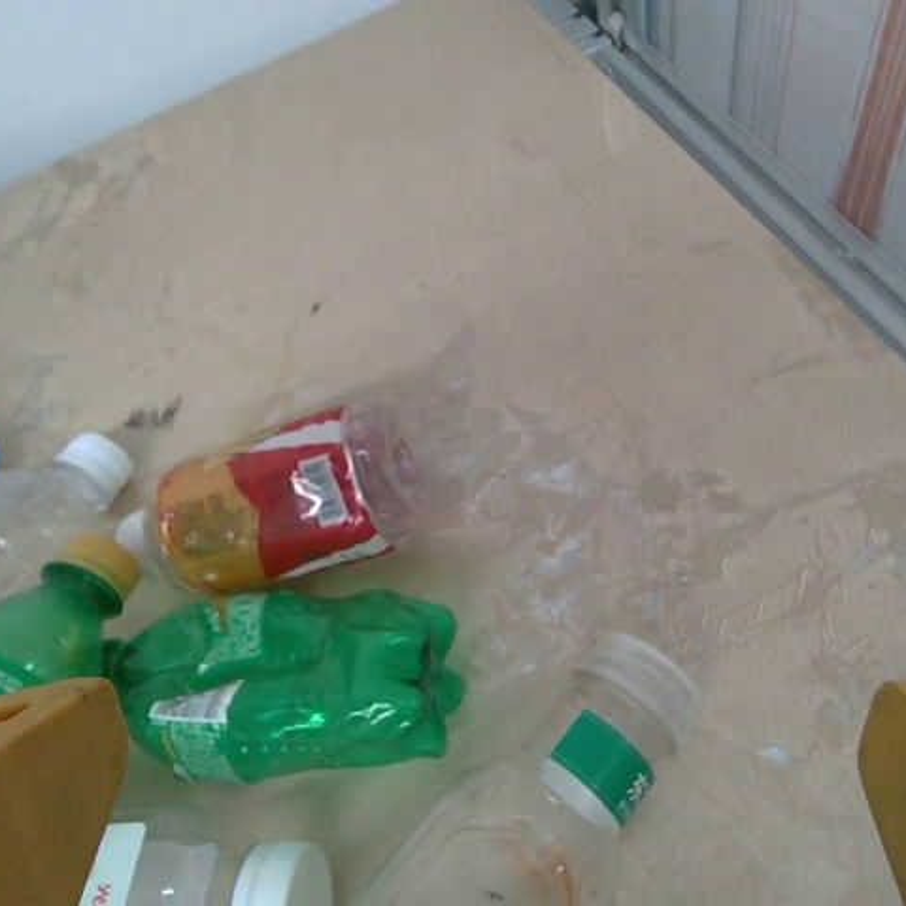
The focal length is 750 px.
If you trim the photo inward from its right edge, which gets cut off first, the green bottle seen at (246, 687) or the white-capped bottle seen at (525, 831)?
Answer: the white-capped bottle
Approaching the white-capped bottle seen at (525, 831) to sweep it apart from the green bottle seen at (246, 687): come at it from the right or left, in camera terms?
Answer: left
